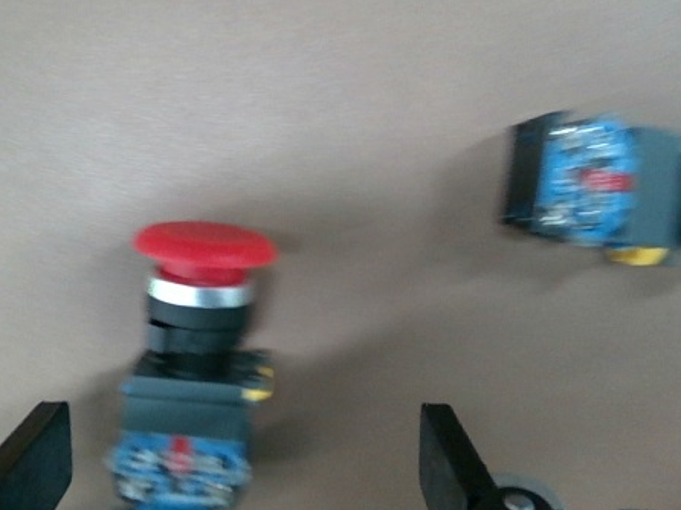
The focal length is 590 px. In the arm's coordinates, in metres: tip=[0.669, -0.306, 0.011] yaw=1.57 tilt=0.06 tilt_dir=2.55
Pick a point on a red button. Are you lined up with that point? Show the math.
Red button: pixel (199, 254)
Spot straight below the gripper: (247, 416)
Error right in the image ≈ -0.011 m
Error up in the image ≈ 0.047 m
Image right, in the arm's axes = (cos(yaw), sin(yaw)) = (cos(1.57), sin(1.57)) = (0.001, 1.000)
Image up, in the arm's axes = (-sin(yaw), cos(yaw)) = (-1.000, 0.001)
Move = error right * image right + error up * image up = -0.011 * (0.001, 1.000) + 0.047 * (-1.000, 0.001) = (-0.047, -0.011) m
New position = tip + move = (0.669, -0.306) + (-0.047, -0.011) = (0.622, -0.317) m
Length of the move = sqrt((-0.047)^2 + (-0.011)^2) = 0.048 m
Lined up (within 0.02 m)? 0.048 >= 0.02, so no
